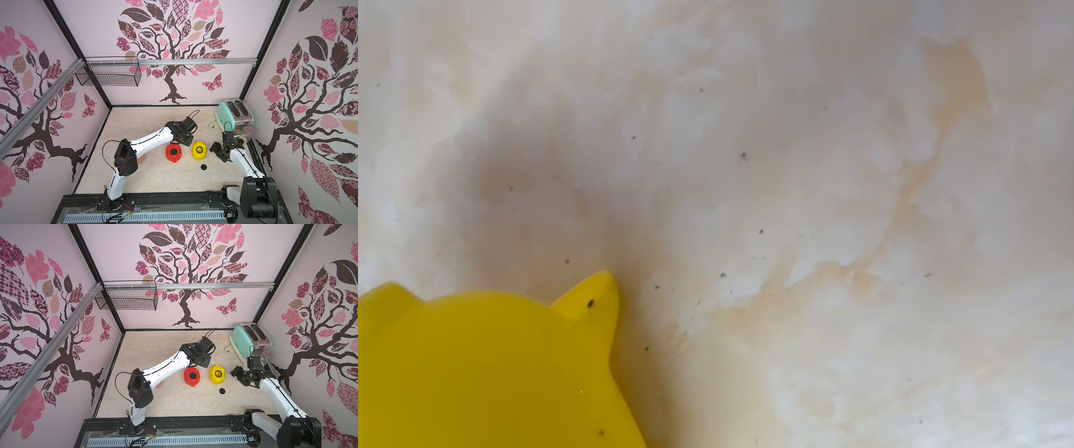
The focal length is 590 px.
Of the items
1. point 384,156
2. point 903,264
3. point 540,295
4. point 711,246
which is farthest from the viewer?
point 384,156

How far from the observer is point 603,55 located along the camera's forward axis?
193 millimetres

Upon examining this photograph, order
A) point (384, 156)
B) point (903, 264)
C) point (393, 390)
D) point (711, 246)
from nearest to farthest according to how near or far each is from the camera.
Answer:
1. point (393, 390)
2. point (903, 264)
3. point (711, 246)
4. point (384, 156)

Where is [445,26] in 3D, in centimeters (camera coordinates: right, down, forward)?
(-9.8, -6.7, 22.3)

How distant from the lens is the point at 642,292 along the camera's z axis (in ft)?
0.645

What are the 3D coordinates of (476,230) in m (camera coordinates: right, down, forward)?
(-0.091, 0.002, 0.228)

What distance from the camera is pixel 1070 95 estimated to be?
0.135 meters

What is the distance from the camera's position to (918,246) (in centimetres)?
15.4

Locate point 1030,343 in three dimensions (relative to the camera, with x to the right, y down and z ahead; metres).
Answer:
(0.079, 0.028, 0.144)

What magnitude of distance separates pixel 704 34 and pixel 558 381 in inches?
3.91

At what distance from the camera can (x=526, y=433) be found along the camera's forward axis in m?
0.136

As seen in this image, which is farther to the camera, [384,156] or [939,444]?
[384,156]

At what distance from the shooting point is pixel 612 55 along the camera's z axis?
19.1 cm

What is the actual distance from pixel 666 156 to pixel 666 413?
80 millimetres

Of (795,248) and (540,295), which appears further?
(540,295)

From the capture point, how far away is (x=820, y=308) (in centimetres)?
16.9

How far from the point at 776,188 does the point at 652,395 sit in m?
0.080

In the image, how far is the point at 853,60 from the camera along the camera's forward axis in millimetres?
157

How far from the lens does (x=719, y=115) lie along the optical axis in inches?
6.95

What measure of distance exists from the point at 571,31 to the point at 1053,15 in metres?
0.140

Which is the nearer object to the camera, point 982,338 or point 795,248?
point 982,338

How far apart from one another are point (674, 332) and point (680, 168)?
0.050 metres

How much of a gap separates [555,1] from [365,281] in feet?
0.492
